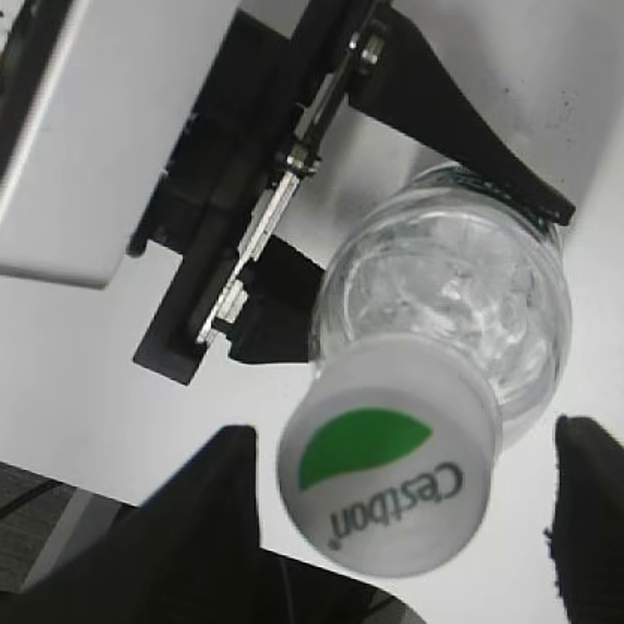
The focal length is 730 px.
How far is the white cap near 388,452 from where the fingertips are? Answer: Around 2.7 cm.
